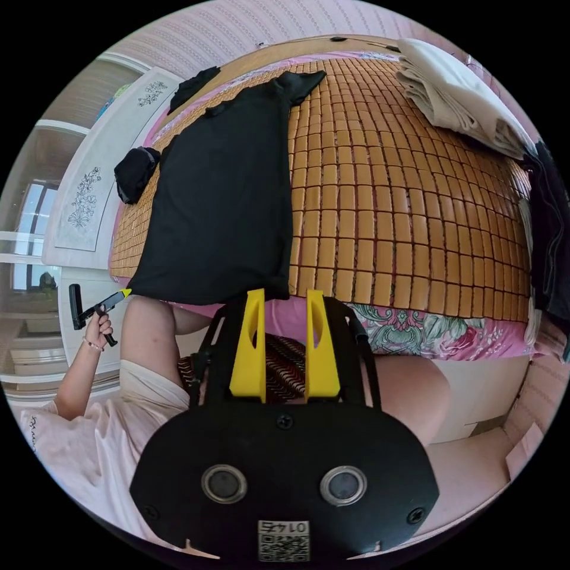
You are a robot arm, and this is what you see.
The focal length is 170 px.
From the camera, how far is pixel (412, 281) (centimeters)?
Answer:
approx. 18.1 cm
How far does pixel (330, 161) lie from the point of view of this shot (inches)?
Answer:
approx. 8.9 in
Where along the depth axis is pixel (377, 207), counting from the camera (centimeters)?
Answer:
approx. 20.0 cm
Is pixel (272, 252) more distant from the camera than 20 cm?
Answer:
yes
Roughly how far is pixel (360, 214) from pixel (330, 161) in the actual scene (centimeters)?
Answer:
approx. 11.5 cm
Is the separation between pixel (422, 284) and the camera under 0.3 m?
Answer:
yes
